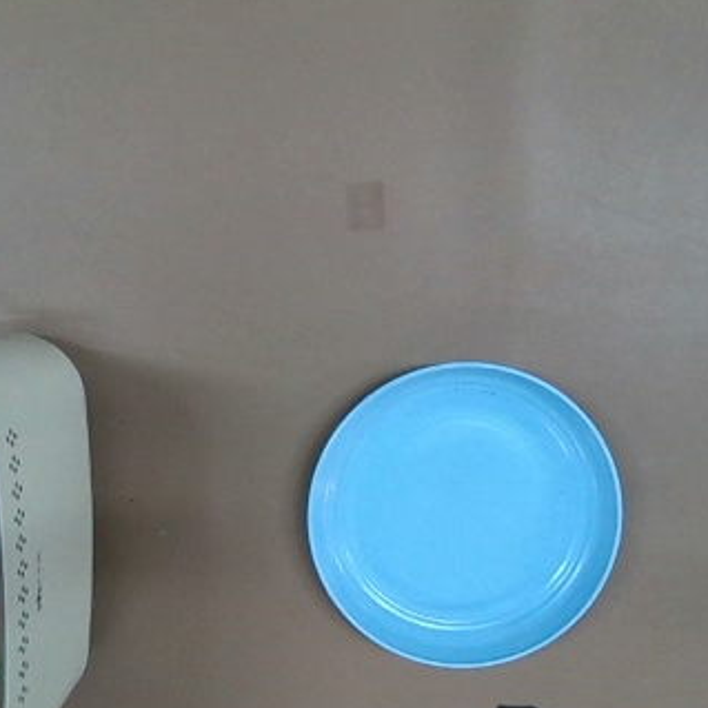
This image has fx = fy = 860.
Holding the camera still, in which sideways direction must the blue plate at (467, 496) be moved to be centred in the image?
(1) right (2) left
2
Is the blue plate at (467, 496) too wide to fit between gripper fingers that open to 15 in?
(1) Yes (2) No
2
